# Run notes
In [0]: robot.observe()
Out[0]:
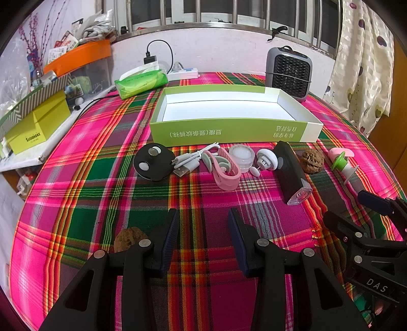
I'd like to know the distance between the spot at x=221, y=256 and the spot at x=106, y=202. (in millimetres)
120 millimetres.
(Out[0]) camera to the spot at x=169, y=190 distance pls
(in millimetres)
145 millimetres.
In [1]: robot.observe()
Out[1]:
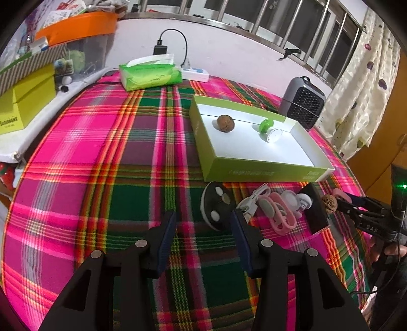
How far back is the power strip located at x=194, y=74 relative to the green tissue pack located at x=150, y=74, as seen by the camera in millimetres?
103 millimetres.
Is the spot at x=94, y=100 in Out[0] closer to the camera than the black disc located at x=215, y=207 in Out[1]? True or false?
False.
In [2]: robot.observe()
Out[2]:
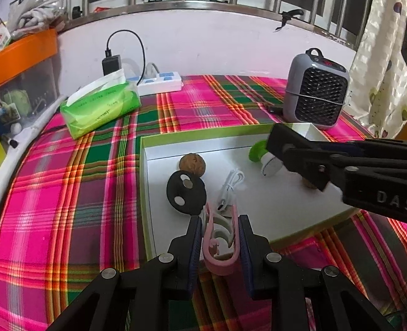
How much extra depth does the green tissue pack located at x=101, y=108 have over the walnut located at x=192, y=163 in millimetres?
77 millimetres.
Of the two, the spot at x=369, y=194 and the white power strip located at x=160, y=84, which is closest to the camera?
The spot at x=369, y=194.
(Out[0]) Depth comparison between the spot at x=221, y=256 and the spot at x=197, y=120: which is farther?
The spot at x=197, y=120.
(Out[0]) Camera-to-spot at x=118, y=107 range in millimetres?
296 millimetres.
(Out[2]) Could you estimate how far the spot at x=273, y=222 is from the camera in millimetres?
171 millimetres.
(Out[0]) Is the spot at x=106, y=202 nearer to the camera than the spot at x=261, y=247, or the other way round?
The spot at x=261, y=247.
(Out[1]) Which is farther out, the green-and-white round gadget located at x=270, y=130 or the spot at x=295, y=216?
The green-and-white round gadget located at x=270, y=130.
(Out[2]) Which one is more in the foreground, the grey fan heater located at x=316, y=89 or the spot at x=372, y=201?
The spot at x=372, y=201.
